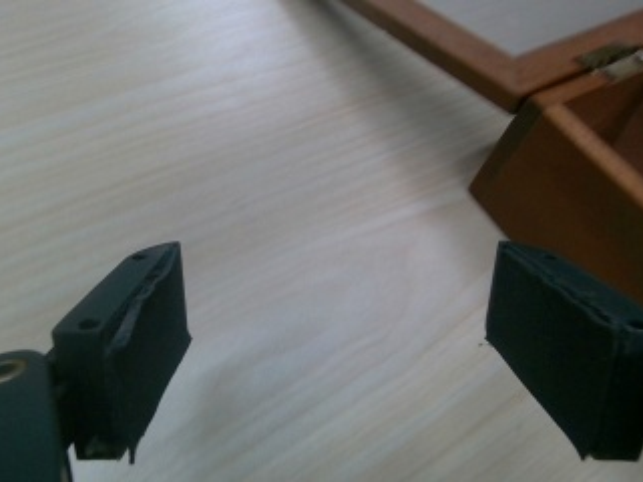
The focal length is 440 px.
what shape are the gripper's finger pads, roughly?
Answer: chunky, angular blocks
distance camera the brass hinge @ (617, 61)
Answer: About 0.159 meters
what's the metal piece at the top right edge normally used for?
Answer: letting a lid swing open and shut
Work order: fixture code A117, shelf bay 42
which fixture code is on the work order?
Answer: The fixture code is A117.
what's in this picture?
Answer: A wrist-camera view of two dark gripper fingers over a pale wood-grain surface, with part of an open brown wooden box at the upper right.
